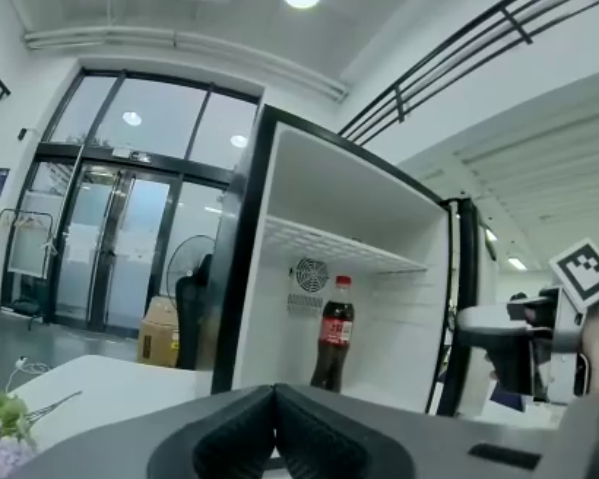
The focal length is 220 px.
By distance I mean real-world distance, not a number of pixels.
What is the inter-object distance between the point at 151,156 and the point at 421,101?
141.23 inches

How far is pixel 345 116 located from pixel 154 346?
4525 mm

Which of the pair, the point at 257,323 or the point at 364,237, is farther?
the point at 364,237

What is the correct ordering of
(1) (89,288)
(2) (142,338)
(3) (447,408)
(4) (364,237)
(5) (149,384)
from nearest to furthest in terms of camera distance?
(3) (447,408) < (5) (149,384) < (4) (364,237) < (2) (142,338) < (1) (89,288)

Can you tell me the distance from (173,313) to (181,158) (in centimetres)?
234.9

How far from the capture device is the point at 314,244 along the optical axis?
380 millimetres

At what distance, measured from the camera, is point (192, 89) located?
3482 millimetres

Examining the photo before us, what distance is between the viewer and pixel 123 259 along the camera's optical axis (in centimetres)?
253.3

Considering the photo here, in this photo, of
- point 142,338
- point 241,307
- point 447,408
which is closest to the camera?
point 241,307

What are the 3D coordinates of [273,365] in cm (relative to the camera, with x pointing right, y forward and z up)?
(-5.1, 41.5, -26.7)

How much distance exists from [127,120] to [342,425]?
175.80 inches

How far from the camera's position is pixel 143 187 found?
2.853 m

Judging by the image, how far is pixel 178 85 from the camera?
11.120ft

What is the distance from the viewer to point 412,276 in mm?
455

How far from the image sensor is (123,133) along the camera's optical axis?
9.206 ft

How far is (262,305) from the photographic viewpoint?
431 mm

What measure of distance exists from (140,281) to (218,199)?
168.8 centimetres

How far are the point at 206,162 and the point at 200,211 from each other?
804 millimetres

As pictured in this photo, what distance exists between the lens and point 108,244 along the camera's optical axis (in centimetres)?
247.3

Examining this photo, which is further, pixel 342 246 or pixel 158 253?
pixel 158 253

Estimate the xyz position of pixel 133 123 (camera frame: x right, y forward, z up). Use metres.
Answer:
(-2.596, 2.910, 2.022)

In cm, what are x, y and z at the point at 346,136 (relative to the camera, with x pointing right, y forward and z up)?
(77.5, 351.9, 167.1)

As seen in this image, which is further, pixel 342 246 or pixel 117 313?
pixel 117 313
